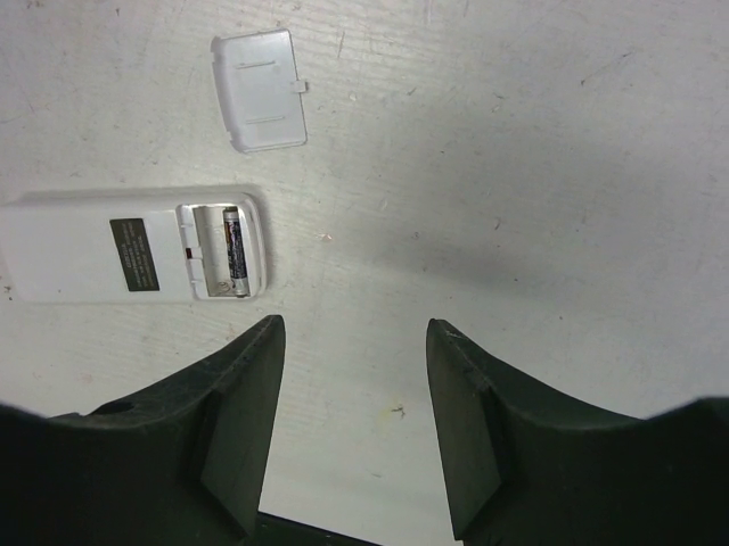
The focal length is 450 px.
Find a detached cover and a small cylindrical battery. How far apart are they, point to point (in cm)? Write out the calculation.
Detached cover: at (259, 85), depth: about 19.9 cm
Small cylindrical battery: at (231, 221), depth: about 20.9 cm
Difference in the image plane: about 6.1 cm
Depth difference = 20.9 - 19.9 = 1.0 cm
Total distance = sqrt(difference in the image plane^2 + depth difference^2) = sqrt(6.1^2 + 1.0^2) = 6.2 cm
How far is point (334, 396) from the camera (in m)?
0.25
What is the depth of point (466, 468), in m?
0.09
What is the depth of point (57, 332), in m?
0.26
